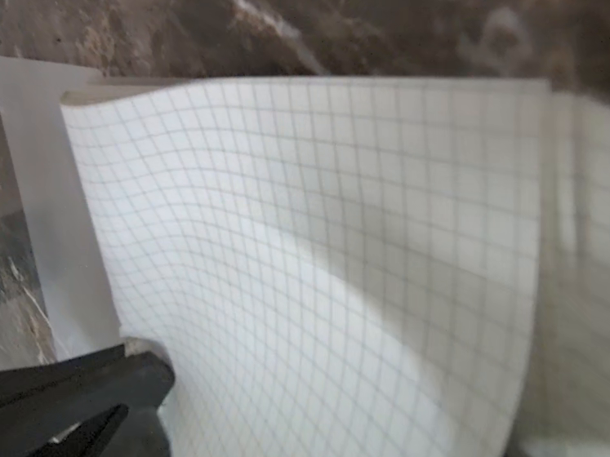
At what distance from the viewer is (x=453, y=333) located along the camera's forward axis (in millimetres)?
92

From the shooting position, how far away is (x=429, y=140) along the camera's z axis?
8.4 cm

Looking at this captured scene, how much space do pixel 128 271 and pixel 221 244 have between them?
0.176ft

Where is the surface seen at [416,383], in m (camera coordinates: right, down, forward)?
(0.019, 0.024, 0.100)

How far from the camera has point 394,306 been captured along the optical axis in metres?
0.100

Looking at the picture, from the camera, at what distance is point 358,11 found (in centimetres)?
9.2

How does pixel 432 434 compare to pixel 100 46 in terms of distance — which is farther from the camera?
pixel 100 46

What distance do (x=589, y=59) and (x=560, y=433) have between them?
0.165 feet

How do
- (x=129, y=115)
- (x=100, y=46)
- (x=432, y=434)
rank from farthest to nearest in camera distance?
(x=100, y=46), (x=129, y=115), (x=432, y=434)

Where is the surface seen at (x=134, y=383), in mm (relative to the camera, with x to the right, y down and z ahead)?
(-55, 45, 187)

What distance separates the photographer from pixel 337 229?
10.5 cm

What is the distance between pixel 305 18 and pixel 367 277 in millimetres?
47

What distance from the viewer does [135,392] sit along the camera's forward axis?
0.189 metres

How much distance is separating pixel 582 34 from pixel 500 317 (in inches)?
1.54

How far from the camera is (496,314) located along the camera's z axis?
0.279ft

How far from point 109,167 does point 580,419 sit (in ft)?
0.419

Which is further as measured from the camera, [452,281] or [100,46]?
[100,46]

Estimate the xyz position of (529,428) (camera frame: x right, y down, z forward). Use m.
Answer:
(0.034, 0.027, 0.089)

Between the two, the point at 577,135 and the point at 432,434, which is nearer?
the point at 577,135

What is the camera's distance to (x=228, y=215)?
0.133 m

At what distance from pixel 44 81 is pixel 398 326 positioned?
7.18 inches

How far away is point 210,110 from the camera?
0.399ft

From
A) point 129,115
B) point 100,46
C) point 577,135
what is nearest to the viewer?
point 577,135
